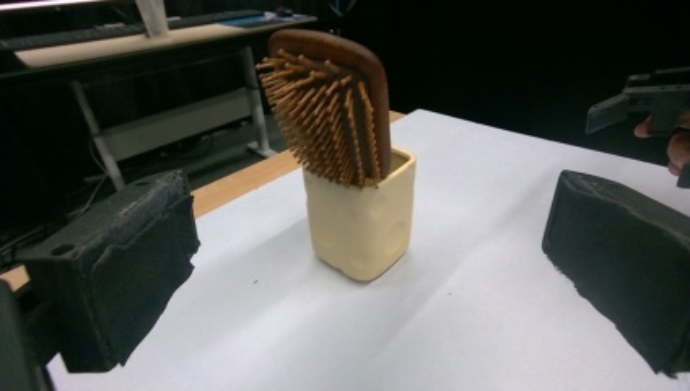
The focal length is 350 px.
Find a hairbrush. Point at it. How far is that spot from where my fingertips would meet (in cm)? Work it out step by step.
Where the fingertips would meet: at (360, 180), depth ≈ 10.8 cm
Hairbrush: at (323, 77), depth ≈ 20.9 cm
Forward = object depth − fingertip depth = 20.9 − 10.8 = 10.1 cm
Right of the fingertips ≈ -1.8 cm
Down from the fingertips ≈ -6.5 cm
Distance = √(forward² + right² + down²) = √(10.1² + (-1.8)² + (-6.5)²) = 12.1 cm
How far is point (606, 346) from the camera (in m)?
0.275
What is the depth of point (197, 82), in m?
1.678
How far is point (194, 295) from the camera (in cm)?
33.4
